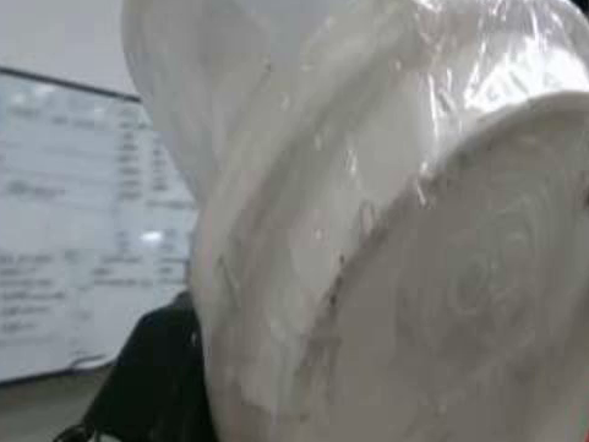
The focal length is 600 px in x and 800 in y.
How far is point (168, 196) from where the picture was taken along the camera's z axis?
289.1 cm

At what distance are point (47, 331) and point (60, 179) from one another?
456mm

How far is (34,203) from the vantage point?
2474mm

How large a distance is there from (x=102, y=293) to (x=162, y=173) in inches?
18.97

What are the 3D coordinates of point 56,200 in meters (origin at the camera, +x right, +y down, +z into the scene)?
(-0.932, -0.061, 2.537)

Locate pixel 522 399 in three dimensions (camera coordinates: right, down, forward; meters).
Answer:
(0.047, 0.028, 0.117)

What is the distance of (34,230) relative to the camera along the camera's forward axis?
2.473 m

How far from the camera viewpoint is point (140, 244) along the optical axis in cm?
279.8

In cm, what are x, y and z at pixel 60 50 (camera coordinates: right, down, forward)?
(-94.4, -52.4, 260.9)

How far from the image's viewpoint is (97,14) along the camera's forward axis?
2.720m

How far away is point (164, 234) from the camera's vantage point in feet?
9.455

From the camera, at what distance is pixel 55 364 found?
253.5cm

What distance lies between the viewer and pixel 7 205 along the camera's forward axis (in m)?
2.404

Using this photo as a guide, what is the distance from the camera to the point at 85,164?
8.583 feet
